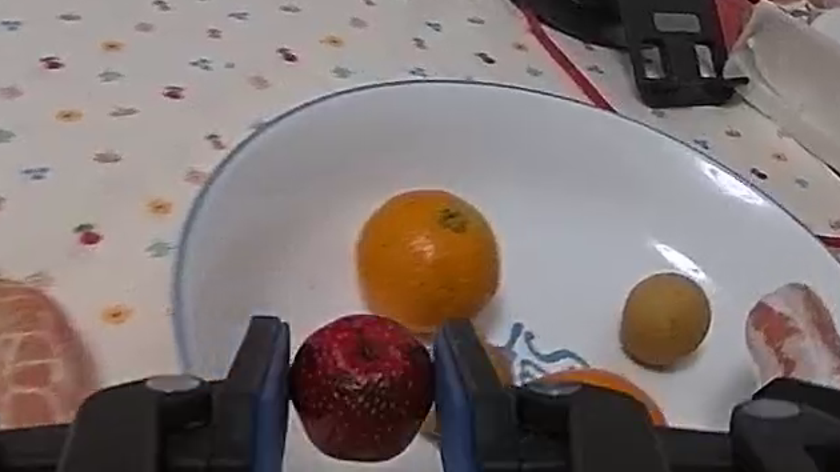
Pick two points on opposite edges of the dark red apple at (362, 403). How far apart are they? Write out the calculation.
Physical span ≈ 2.1 cm
Endpoints: (362, 315), (362, 460)
Span in pixels = 460 - 315 = 145 px
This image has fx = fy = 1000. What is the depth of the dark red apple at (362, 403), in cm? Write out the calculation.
Depth = focal length × physical span / span in pixels = 1000 × 2.1 / 145 = 14.5 cm
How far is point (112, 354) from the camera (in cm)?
24.4
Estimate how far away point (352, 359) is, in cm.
13.6
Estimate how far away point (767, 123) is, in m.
0.435
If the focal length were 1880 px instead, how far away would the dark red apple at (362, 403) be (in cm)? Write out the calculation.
Depth = focal length × physical span / span in pixels = 1880 × 2.1 / 145 = 27.2 cm
